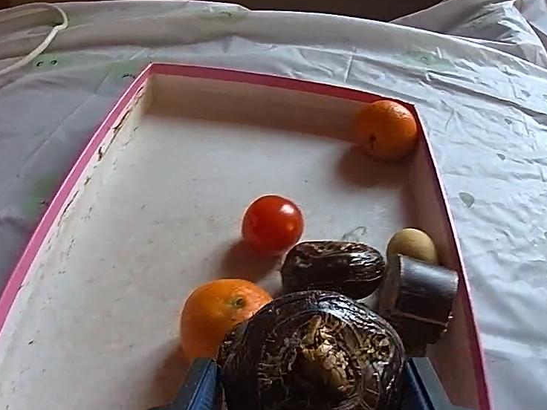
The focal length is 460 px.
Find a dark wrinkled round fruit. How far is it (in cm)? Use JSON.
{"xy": [313, 389], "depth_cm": 10.2}
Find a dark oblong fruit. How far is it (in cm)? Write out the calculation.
Location: (333, 268)
Edge pixels: (281, 265), (384, 272)
Apparent size = √((384 - 281)² + (272 - 265)²) = 103 px
True size ≈ 4.3 cm
Distance = focal length × true size / apparent size = 460 × 4.3 / 103 = 19.2 cm
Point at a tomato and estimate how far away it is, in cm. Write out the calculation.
Location: (272, 223)
Edge pixels: (248, 248), (294, 203)
Apparent size = √((294 - 248)² + (248 - 203)²) = 64 px
True size ≈ 3.0 cm
Distance = focal length × true size / apparent size = 460 × 3.0 / 64 = 21.6 cm
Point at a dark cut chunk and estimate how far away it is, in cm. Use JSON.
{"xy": [421, 296], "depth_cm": 18.0}
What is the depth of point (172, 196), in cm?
24.0
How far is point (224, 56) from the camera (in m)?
0.358
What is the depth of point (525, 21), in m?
0.642
